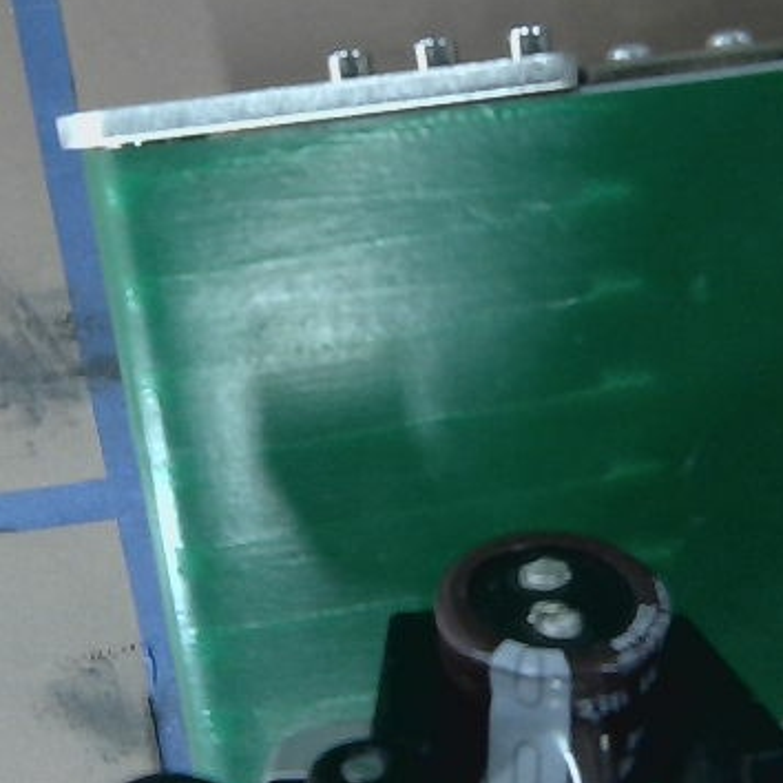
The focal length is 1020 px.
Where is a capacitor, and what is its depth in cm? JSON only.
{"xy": [554, 620], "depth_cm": 13.0}
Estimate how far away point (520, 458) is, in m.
0.168
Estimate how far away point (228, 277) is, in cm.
16.1
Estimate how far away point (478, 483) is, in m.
0.169
